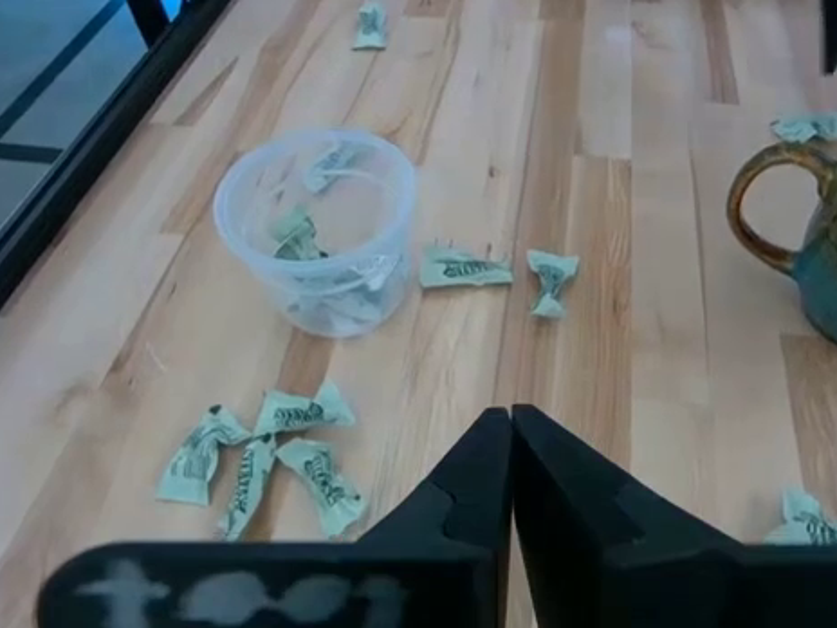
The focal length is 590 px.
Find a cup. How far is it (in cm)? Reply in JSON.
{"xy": [316, 192], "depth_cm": 35.2}
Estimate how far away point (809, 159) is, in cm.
28.9
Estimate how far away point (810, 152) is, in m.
0.289
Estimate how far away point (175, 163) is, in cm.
44.8
